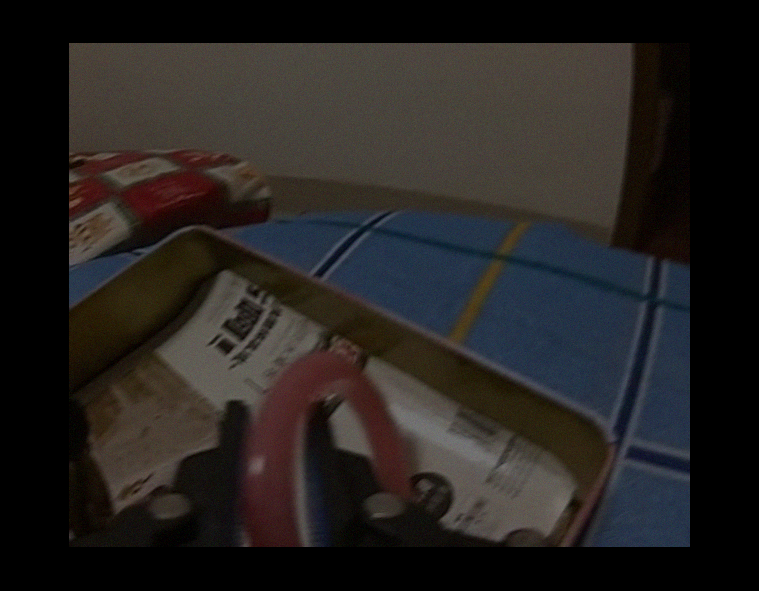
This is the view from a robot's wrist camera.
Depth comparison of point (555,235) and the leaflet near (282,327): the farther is point (555,235).
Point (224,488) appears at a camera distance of 81mm.
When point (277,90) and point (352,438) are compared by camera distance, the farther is point (277,90).
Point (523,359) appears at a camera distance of 183mm.
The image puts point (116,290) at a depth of 184mm.
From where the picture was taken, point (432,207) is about 1347mm away.
